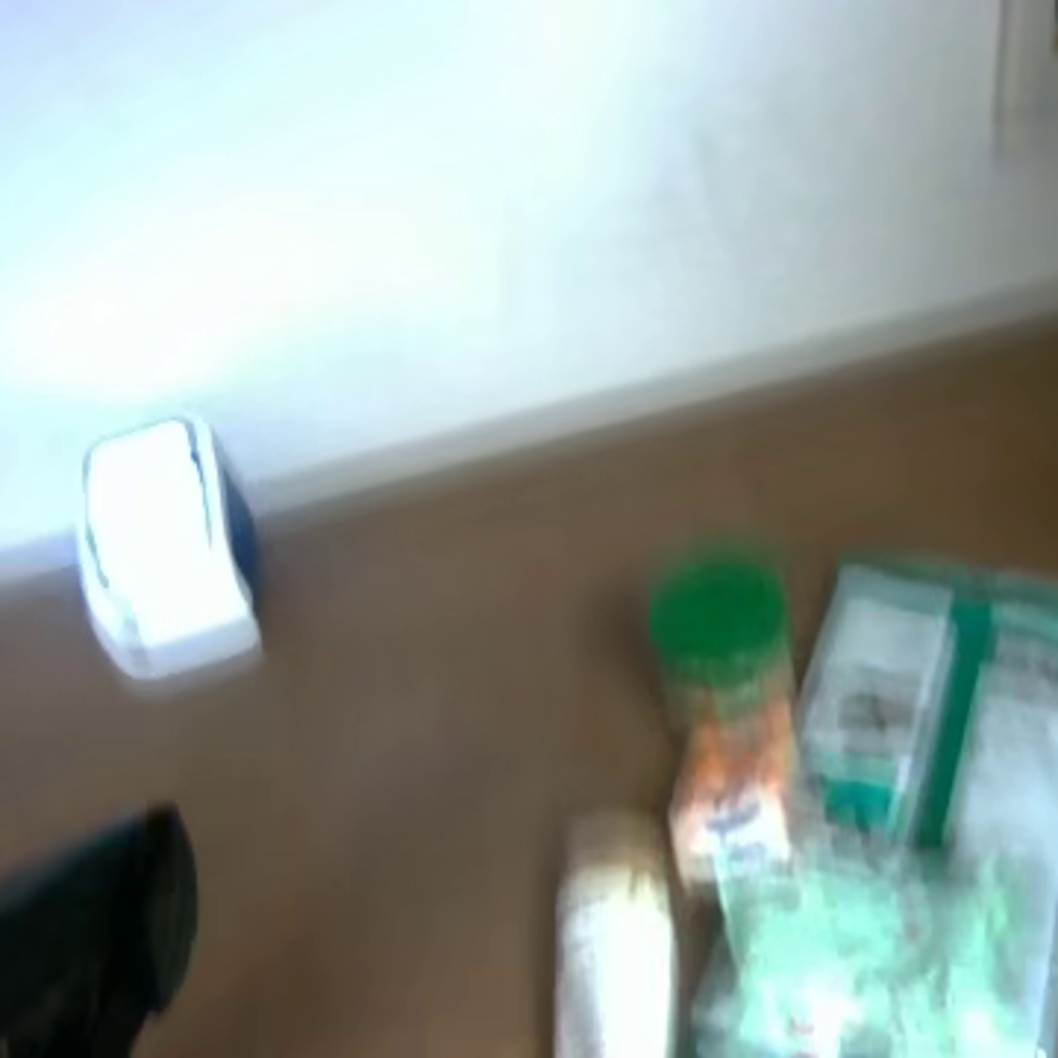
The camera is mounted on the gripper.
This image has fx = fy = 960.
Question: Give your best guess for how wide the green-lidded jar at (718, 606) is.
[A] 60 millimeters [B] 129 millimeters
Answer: [A]

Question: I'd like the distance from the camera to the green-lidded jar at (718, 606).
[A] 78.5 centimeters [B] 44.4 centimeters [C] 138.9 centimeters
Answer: [B]

